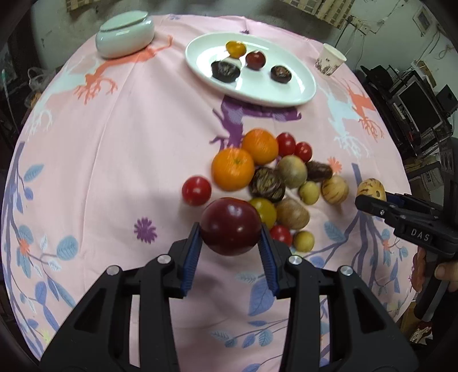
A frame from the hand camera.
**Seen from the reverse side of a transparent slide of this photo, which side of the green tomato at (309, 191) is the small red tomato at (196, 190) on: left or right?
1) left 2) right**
2)

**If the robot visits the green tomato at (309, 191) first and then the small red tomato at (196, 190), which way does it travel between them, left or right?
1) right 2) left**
2)

